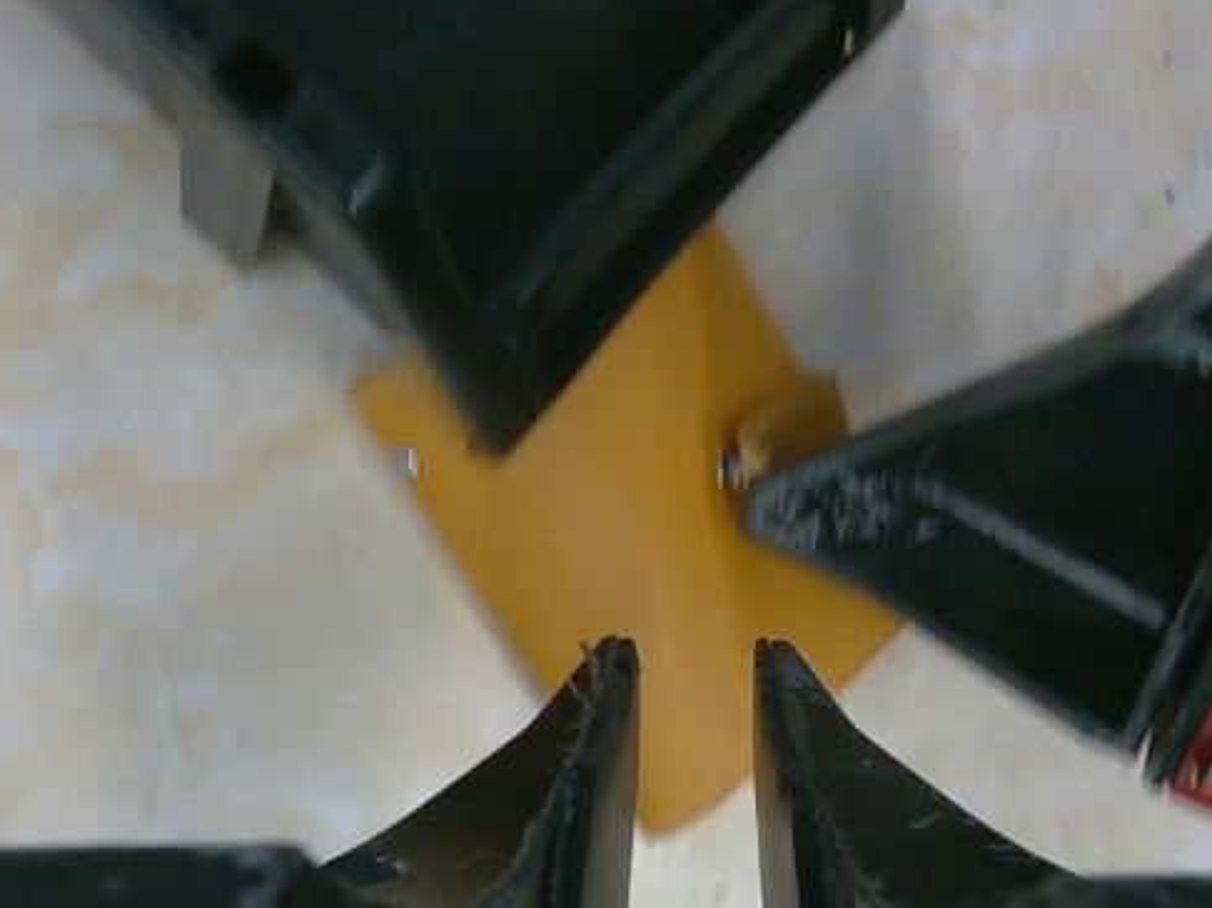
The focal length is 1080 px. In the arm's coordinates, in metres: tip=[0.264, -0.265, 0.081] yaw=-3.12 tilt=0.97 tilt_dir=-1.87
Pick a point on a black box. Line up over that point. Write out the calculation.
Black box: at (542, 128)
Where the gripper would land: (547, 637)
Gap right in the image ≈ -0.004 m
Gap up in the image ≈ 0.098 m
Image right, in the arm's axes = (cos(yaw), sin(yaw)) = (cos(-3.12), sin(-3.12)) = (-1.000, -0.022)
Image up, in the arm's axes = (-sin(yaw), cos(yaw)) = (0.022, -1.000)
Move = gap right × image right + gap up × image up = -0.004 × (-1.000, -0.022) + 0.098 × (0.022, -1.000) = (0.006, -0.098) m
New position = tip + move = (0.264, -0.265) + (0.006, -0.098) = (0.270, -0.363) m
Length of the move = √(0.006² + (-0.098)²) = 0.098 m
Lined up before moving (within 0.02 m)? 0.098 ≥ 0.02, so no
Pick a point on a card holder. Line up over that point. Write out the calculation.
Card holder: at (614, 542)
Where the gripper would land: (547, 637)
Gap right in the image ≈ 0.010 m
Gap up in the image ≈ 0.019 m
Image right, in the arm's axes = (cos(yaw), sin(yaw)) = (cos(-3.12), sin(-3.12)) = (-1.000, -0.022)
Image up, in the arm's axes = (-sin(yaw), cos(yaw)) = (0.022, -1.000)
Move = gap right × image right + gap up × image up = 0.010 × (-1.000, -0.022) + 0.019 × (0.022, -1.000) = (-0.010, -0.019) m
New position = tip + move = (0.264, -0.265) + (-0.010, -0.019) = (0.254, -0.284) m
Length of the move = √((-0.010)² + (-0.019)²) = 0.021 m
Lined up before moving (within 0.02 m)? 0.021 ≥ 0.02, so no
